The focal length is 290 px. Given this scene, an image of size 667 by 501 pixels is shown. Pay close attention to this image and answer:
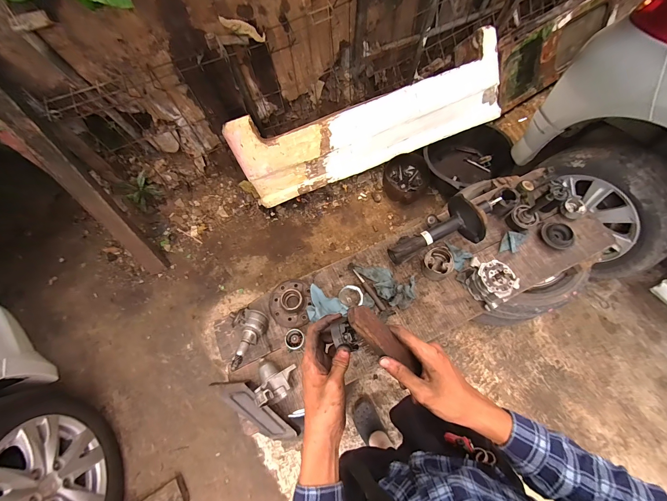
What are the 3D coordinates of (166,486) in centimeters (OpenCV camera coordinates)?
(-60.1, 85.0, 104.2)

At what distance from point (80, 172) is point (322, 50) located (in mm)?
1067

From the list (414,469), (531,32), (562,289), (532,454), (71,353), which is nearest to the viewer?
(532,454)

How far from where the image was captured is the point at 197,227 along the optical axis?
4.957ft

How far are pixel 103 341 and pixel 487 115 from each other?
211.8 cm

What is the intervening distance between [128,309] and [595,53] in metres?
2.154

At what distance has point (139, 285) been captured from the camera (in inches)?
55.73

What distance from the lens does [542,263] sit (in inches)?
36.10

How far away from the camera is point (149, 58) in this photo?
100.0cm

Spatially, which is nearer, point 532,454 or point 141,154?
point 532,454

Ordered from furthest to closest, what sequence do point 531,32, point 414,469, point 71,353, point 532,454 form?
point 531,32, point 71,353, point 414,469, point 532,454

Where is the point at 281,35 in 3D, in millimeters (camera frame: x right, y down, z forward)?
(-199, -828, 1115)

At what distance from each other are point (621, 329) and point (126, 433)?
2188 millimetres

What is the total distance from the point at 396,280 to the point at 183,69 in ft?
3.559

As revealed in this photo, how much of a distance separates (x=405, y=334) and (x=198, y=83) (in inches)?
49.64

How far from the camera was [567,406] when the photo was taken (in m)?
1.211

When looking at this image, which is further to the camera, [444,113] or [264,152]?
[444,113]

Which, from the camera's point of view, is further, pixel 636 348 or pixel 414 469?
pixel 636 348

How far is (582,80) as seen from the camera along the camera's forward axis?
1089 millimetres

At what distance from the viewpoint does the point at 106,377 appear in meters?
1.217

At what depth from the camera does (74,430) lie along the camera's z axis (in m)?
0.999

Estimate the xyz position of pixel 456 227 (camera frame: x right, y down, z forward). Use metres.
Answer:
(0.382, -0.071, 0.898)

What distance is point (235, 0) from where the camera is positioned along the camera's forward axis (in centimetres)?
95.4
